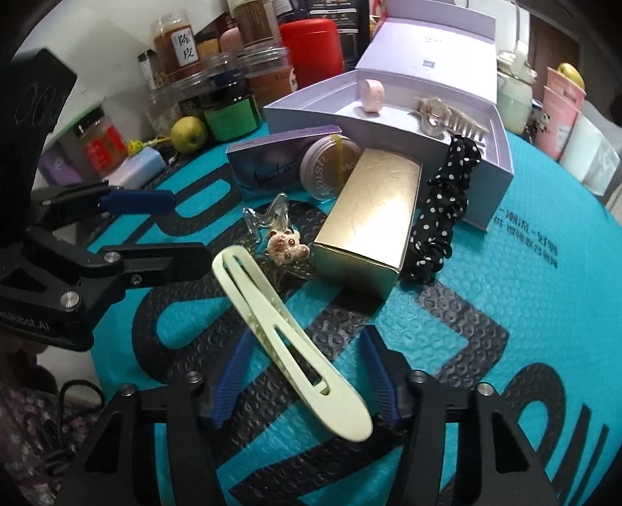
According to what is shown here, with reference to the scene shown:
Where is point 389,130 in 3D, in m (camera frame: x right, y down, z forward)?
(0.061, -0.099, 0.147)

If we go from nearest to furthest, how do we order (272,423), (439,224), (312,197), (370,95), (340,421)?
1. (340,421)
2. (272,423)
3. (439,224)
4. (312,197)
5. (370,95)

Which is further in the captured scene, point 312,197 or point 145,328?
point 312,197

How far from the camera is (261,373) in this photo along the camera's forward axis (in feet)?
0.394

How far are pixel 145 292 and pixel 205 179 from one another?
0.141 meters

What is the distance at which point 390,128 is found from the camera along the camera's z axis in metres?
0.145

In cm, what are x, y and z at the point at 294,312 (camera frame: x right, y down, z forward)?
(-0.7, 2.7, 13.9)

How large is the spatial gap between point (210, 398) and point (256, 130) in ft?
1.051

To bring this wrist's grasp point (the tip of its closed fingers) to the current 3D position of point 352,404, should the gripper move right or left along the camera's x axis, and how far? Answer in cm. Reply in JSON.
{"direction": "right", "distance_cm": 1.9}

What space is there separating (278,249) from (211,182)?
15.3 cm

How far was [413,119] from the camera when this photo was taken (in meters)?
0.266

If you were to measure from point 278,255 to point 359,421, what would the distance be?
92mm

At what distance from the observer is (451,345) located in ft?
0.374

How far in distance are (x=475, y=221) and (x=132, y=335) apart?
277 mm

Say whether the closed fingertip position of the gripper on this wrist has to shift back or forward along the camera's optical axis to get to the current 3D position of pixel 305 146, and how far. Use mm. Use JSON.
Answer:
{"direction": "forward", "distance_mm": 37}

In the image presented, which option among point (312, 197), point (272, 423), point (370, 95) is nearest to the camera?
point (272, 423)

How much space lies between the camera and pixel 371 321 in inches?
5.12

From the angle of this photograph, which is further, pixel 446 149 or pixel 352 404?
pixel 446 149

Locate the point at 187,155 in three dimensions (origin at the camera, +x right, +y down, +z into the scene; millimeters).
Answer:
(-170, -158, 289)

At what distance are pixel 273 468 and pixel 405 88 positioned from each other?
1.447 feet

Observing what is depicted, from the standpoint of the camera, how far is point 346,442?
0.095 metres

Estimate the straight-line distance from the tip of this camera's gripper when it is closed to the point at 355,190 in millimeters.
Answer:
87

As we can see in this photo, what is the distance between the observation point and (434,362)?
4.36 inches

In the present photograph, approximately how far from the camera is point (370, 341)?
104 millimetres

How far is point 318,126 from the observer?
0.589ft

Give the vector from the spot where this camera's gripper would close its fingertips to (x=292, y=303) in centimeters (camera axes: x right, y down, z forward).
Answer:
(-0.9, -1.4, 1.4)
